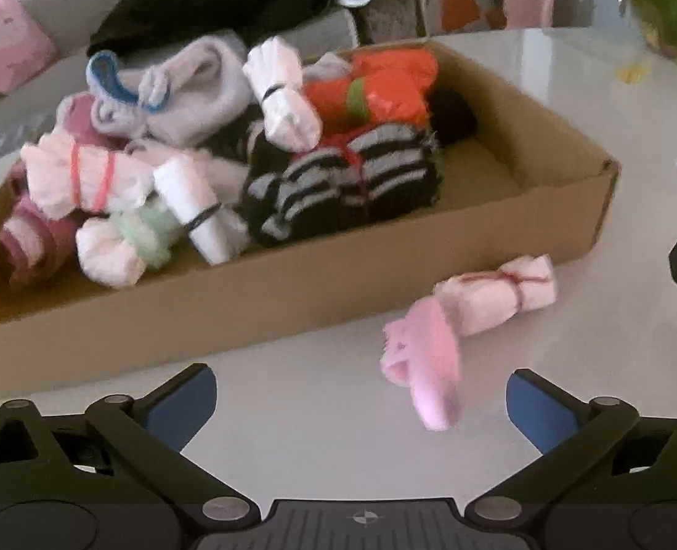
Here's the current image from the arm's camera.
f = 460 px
Give me the range from the camera to the cardboard box at (268, 305). No need to be exact.
17 centimetres
does pixel (312, 462) exceed 30 centimetres in distance from the camera
nope
Guess how far pixel (26, 386) is from the lens. No need to be exact.
17 centimetres
Estimate the distance that separates pixel (283, 178) and the cardboard box at (268, 305). No need to be exact.
5 centimetres
Is it pixel (479, 197) or pixel (376, 356) that's closer to the camera?
pixel (376, 356)
camera to pixel (621, 372) distance pls
No need to be exact.
15 centimetres
